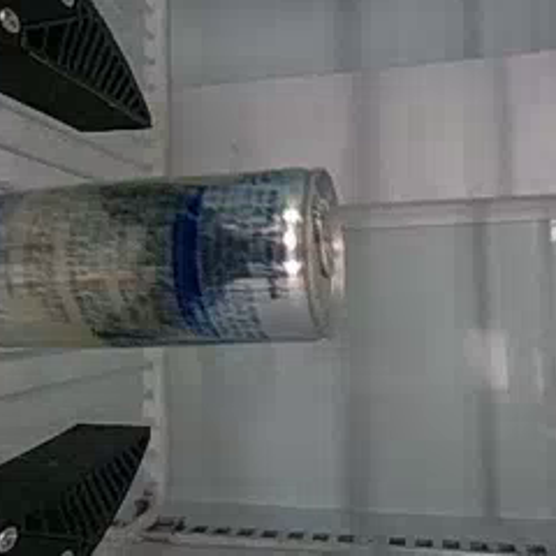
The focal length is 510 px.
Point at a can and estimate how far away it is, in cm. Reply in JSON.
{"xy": [161, 260], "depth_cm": 13.2}
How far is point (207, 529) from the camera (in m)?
0.29
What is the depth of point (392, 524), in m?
0.29
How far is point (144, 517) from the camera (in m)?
0.29
